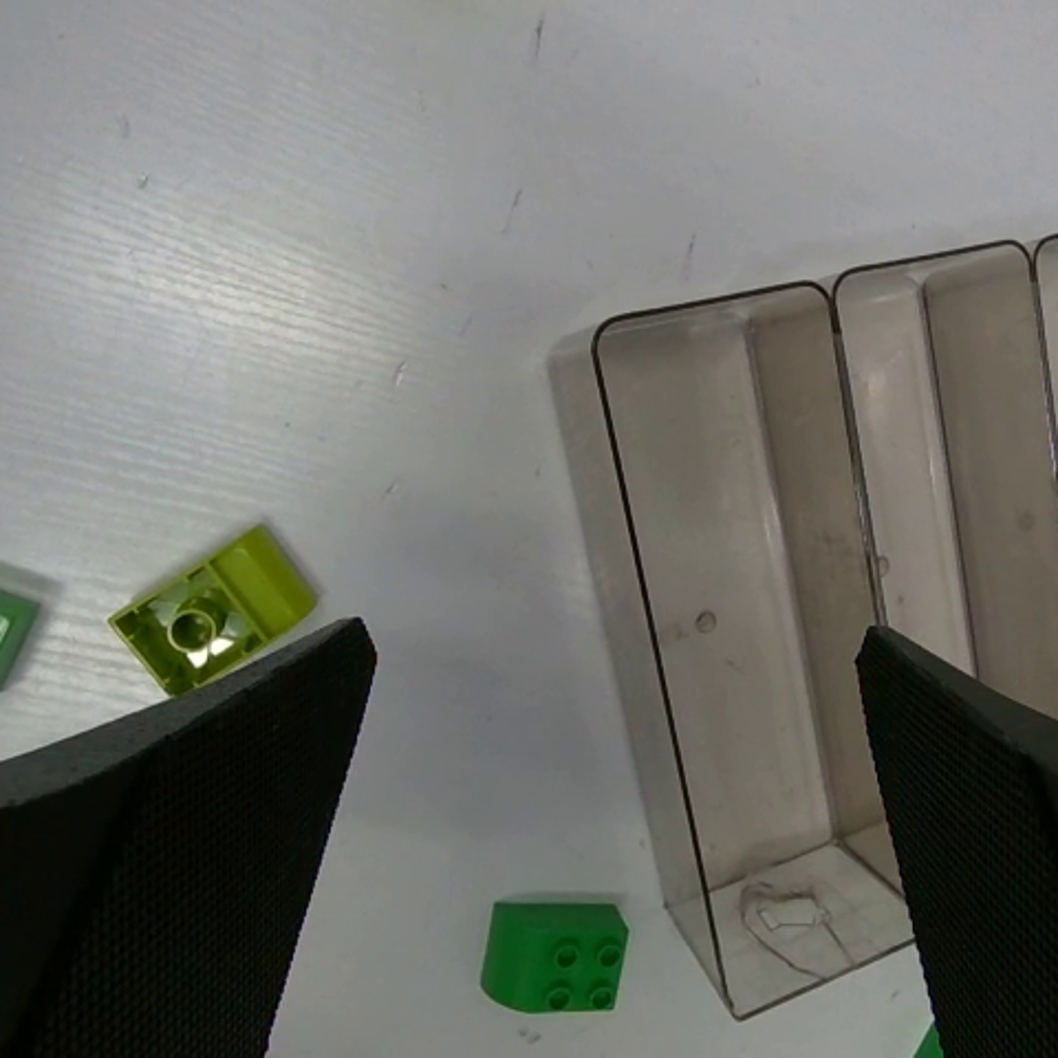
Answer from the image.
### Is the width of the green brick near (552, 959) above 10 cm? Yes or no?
No

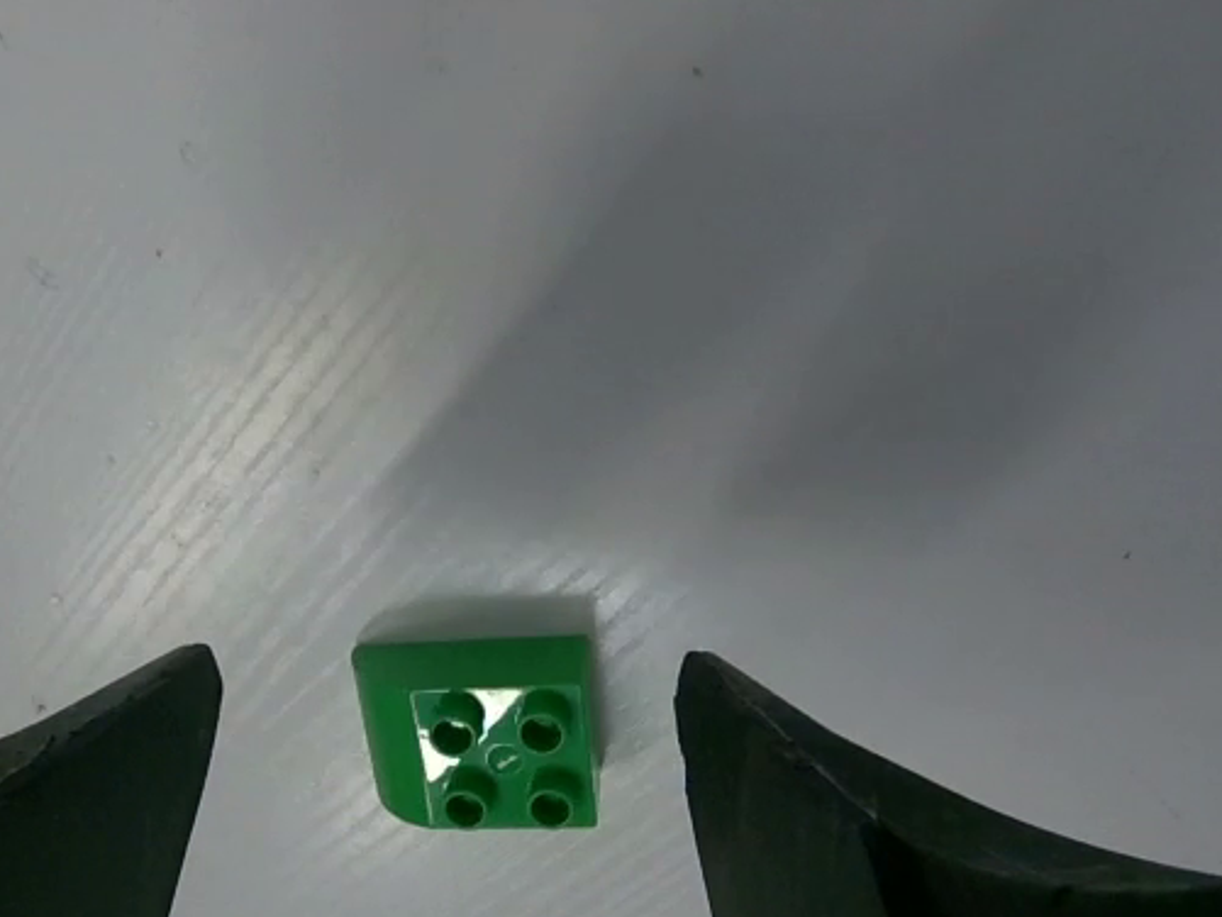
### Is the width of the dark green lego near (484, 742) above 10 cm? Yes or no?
No

